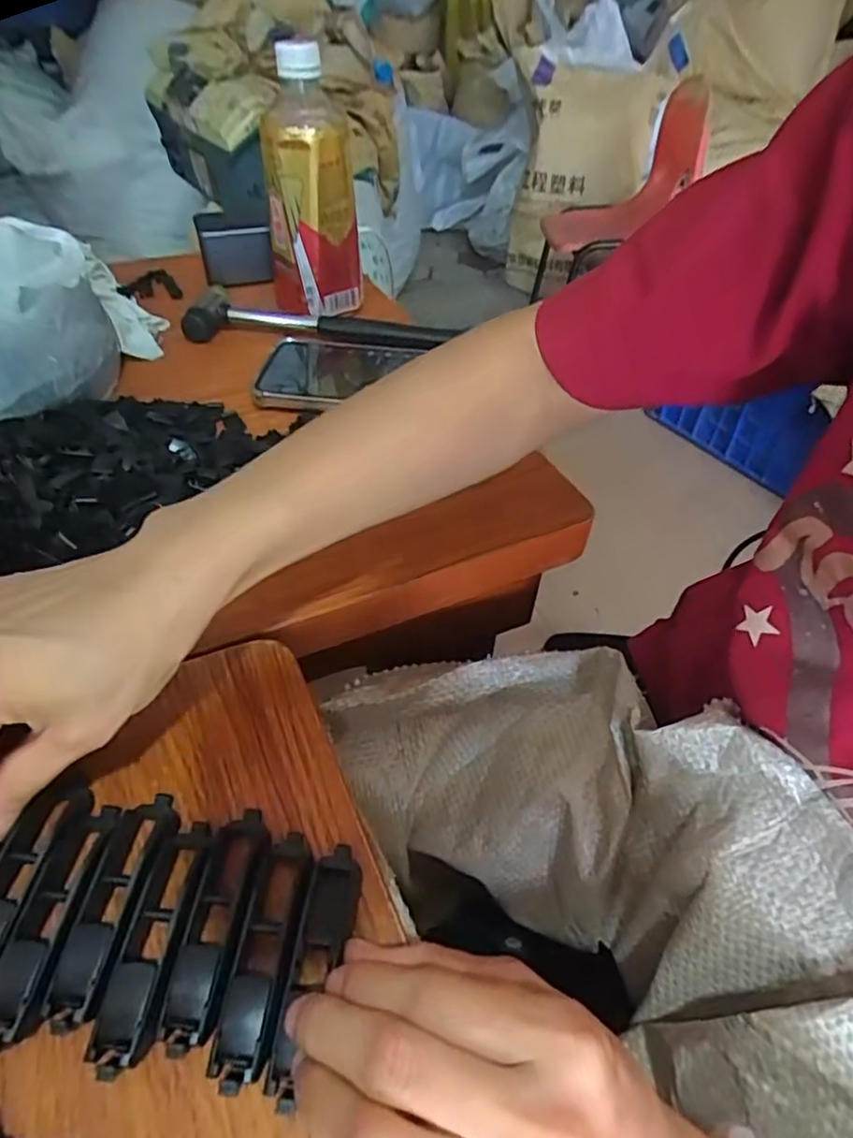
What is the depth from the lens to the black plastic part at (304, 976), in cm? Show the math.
Edge pixels: (345, 845), (282, 1113)
Actual span parallel to the image plane ≈ 9.2 cm
Span in pixels = √((345 − 282)² + (1113 − 845)²) = 275 px
Focal length ≈ 640 px
Distance from the camera = focal length × actual span ÷ span in pixels = 640 × 9.2 ÷ 275 = 21.4 cm
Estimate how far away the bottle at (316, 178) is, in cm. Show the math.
Edge pixels: (294, 39), (322, 316)
Actual span parallel to the image plane ≈ 22.5 cm
Span in pixels = √((322 − 294)² + (316 − 39)²) = 278 px
Distance from the camera = focal length × actual span ÷ span in pixels = 640 × 22.5 ÷ 278 = 51.8 cm
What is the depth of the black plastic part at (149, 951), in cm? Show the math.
Edge pixels: (183, 829), (109, 1080)
Actual span parallel to the image plane ≈ 9.0 cm
Span in pixels = √((183 − 109)² + (1080 − 829)²) = 262 px
Distance from the camera = focal length × actual span ÷ span in pixels = 640 × 9.0 ÷ 262 = 22.0 cm
